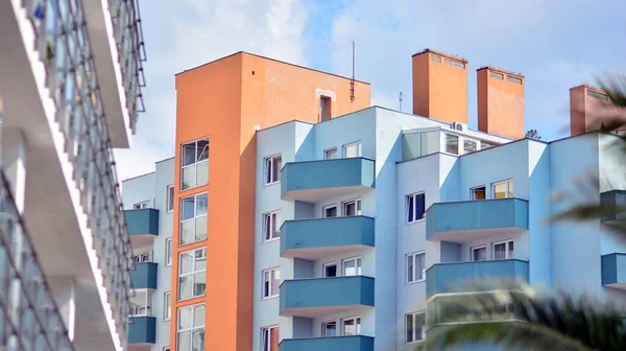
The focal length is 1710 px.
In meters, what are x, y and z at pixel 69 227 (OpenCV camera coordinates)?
(-2.98, 0.63, 20.92)

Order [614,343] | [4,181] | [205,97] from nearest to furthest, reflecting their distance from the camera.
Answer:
[4,181]
[614,343]
[205,97]

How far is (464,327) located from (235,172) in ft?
161

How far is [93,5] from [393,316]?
40752mm

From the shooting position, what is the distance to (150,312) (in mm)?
73125

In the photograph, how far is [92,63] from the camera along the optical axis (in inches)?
827

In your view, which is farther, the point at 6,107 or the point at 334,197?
the point at 334,197

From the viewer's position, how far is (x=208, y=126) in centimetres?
6881

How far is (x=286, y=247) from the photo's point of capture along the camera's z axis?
6350cm

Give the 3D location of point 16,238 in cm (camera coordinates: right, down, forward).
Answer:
(-289, 61, 1664)

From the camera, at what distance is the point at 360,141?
64312 mm

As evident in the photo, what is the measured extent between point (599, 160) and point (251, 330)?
1805cm

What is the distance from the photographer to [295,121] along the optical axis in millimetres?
65625

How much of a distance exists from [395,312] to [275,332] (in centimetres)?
538

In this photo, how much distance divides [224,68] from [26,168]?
49.3m

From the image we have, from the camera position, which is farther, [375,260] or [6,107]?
[375,260]

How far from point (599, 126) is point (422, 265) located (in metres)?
44.1

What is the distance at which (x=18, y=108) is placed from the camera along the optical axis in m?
17.5

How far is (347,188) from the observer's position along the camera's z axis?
63.4 m

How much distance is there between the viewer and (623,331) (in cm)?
1848

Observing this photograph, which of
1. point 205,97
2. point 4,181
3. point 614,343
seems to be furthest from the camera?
point 205,97

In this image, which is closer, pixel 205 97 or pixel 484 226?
pixel 484 226

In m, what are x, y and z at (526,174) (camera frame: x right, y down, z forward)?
(7.30, -0.02, 58.56)
